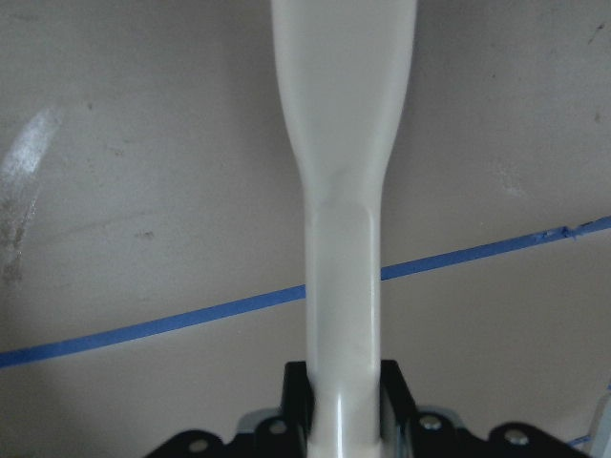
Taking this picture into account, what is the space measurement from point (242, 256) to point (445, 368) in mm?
182

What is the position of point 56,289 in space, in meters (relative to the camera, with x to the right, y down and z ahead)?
(-0.138, 0.033, 0.244)

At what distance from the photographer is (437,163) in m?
0.252

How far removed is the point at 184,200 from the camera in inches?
9.27

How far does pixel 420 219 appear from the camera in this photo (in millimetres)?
267

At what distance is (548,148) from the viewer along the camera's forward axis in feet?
0.866

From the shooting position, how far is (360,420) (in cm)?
13.4

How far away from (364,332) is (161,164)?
5.67 inches

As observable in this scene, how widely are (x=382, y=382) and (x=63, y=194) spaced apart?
0.180m

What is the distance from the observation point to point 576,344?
0.354 m

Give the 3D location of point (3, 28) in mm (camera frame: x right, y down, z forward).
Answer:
(-127, -84, 183)

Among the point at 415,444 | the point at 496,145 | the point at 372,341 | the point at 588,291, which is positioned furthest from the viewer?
the point at 588,291

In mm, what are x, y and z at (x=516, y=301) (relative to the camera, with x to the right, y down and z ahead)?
(149, 52, 318)

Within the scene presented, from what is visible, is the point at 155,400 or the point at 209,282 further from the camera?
the point at 155,400

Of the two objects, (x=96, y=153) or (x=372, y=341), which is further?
(x=96, y=153)

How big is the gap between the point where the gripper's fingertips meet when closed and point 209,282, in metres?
0.126

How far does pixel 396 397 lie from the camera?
131 mm

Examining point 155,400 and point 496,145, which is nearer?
point 496,145

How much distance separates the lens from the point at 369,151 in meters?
0.128

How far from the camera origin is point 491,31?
0.221 meters

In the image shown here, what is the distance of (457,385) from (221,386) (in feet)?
0.586

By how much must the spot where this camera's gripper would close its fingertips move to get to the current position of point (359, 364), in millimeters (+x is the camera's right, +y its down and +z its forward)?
(4, -17, -28)

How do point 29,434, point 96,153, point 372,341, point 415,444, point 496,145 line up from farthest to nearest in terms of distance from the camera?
point 29,434 → point 496,145 → point 96,153 → point 372,341 → point 415,444

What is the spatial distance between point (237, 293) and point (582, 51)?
0.236m

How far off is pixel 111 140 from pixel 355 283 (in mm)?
150

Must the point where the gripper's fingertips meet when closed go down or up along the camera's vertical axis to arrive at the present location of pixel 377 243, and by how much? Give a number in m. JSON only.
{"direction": "up", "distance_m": 0.053}

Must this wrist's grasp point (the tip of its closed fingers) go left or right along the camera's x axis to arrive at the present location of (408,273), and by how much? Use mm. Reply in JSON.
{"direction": "right", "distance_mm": 53}
